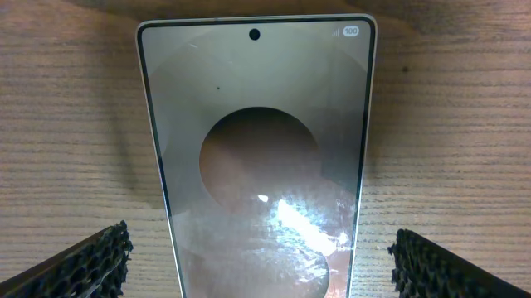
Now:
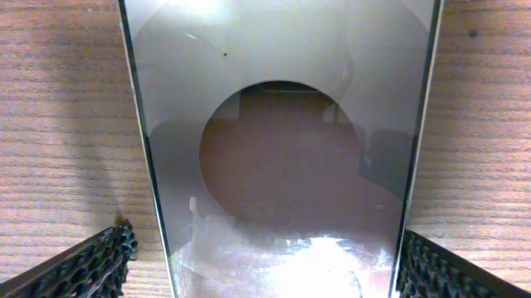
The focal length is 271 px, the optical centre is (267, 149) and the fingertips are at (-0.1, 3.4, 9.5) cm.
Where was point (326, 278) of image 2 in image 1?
[300, 257]
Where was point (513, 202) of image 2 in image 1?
[445, 196]
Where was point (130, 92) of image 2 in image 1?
[147, 113]
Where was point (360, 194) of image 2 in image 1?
[323, 191]
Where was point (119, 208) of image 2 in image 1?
[134, 204]
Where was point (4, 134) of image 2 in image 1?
[43, 146]
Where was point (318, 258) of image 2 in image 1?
[292, 241]
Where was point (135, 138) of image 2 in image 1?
[151, 148]
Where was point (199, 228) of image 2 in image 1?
[199, 220]
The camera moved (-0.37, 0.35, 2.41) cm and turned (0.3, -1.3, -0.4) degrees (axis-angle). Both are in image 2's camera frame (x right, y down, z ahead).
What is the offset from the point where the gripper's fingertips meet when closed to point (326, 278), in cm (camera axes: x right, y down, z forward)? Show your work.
Same point in image 1: (300, 257)
Lens distortion: small
Without the rotation = (300, 257) rotated by (-0.3, 1.3, 0.4) degrees = (306, 259)
Shift in x = 306 − 326 = -20 px
Pixels from centre = 306 − 267 = 39 px
Depth = (focal length × move right − pixels from centre × move ahead) / shift = (271 × (-0.37) − 39 × 2.41) / (-20) = (-100.27 − 93.99) / (-20) = -194.26 / (-20) = 9.7 cm
Right of the camera = (x − centre x) × depth / focal length = (326 − 267) × 9.7 / 271 = 2.1 cm
Down from the camera = (y − centre y) × depth / focal length = (278 − 149) × 9.7 / 271 = 4.6 cm
From the fingertips = (right, down, depth) − fingertips = (2.1, 4.6, 9.7) − (-0.1, 3.4, 9.5) = (2.2, 1.2, 0.2) cm
Would closing now pinch that exact spot? maybe
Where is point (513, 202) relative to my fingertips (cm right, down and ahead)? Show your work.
Same point in image 1: (445, 196)
Lens distortion: small
Without the rotation = (445, 196) rotated by (-0.3, 1.3, 0.4) degrees = (454, 199)
Shift in x = 454 − 513 = -59 px
Pixels from centre = 454 − 267 = 187 px
Depth = (focal length × move right − pixels from centre × move ahead) / shift = (271 × (-0.37) − 187 × 2.41) / (-59) = (-100.27 − 450.67) / (-59) = -550.94 / (-59) = 9.3 cm
Right of the camera = (x − centre x) × depth / focal length = (513 − 267) × 9.3 / 271 = 8.4 cm
Down from the camera = (y − centre y) × depth / focal length = (202 − 149) × 9.3 / 271 = 1.8 cm
From the fingertips = (right, down, depth) − fingertips = (8.4, 1.8, 9.3) − (-0.1, 3.4, 9.5) = (8.5, -1.6, -0.2) cm
Would closing now pinch that exact spot? no
